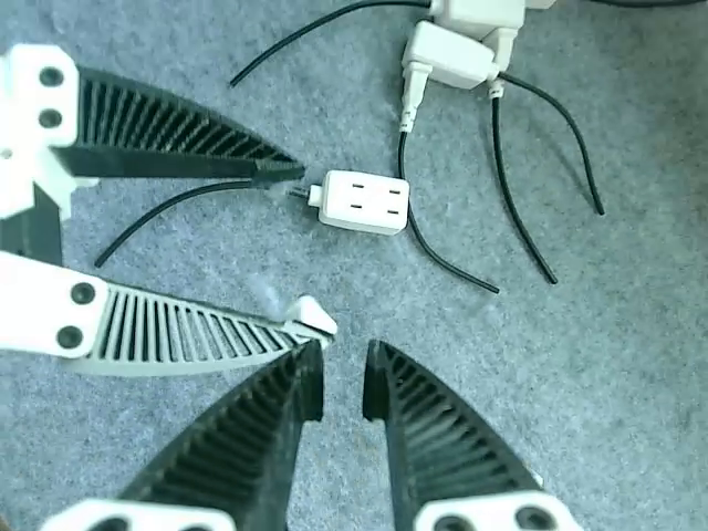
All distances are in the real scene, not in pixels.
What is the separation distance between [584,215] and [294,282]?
203 millimetres

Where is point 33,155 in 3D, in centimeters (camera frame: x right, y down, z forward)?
(-7.8, -2.6, 11.7)

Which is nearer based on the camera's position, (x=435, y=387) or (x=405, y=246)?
(x=435, y=387)

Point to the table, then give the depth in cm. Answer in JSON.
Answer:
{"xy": [620, 331], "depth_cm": 34.8}

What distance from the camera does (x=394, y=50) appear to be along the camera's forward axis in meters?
0.31

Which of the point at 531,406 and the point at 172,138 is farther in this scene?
the point at 531,406

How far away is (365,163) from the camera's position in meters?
0.30

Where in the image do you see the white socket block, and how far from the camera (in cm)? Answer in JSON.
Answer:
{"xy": [363, 201], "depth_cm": 28.2}

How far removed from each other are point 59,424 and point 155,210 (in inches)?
4.80

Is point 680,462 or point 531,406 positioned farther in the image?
point 680,462

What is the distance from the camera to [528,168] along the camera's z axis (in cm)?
33.3

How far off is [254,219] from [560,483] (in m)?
0.26

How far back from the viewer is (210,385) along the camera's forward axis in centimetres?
27.9

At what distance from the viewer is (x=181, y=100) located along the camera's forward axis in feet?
0.46

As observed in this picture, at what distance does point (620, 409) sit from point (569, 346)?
0.197ft

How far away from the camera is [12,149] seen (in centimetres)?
11.3

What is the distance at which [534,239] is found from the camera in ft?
1.09

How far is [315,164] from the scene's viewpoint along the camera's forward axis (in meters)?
0.30

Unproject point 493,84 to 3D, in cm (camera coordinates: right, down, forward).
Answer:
(7.9, -11.2, 30.9)
